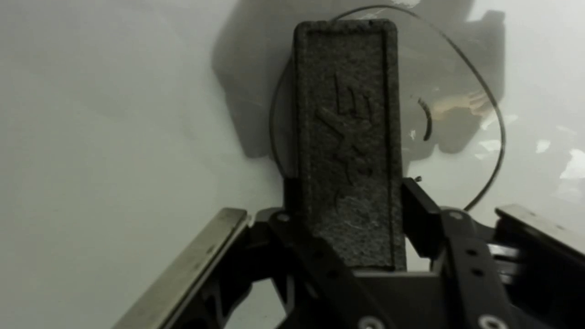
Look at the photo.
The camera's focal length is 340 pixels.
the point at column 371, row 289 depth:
9.1 cm
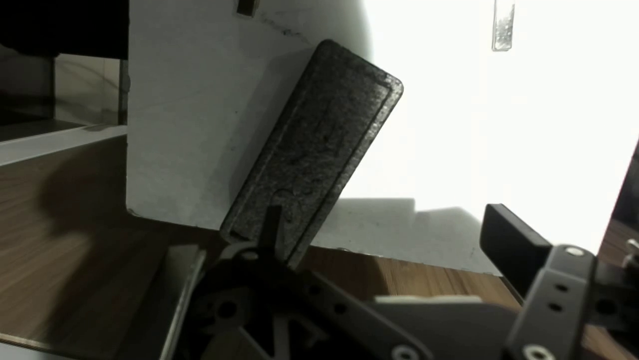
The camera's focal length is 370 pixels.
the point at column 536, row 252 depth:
12.4 cm
